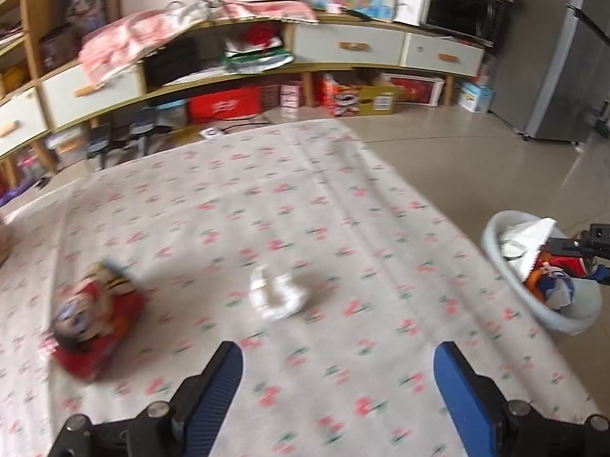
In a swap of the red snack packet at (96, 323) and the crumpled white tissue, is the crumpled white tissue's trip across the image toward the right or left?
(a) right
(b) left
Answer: b
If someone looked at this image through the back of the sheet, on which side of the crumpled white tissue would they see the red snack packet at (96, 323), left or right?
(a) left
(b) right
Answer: b
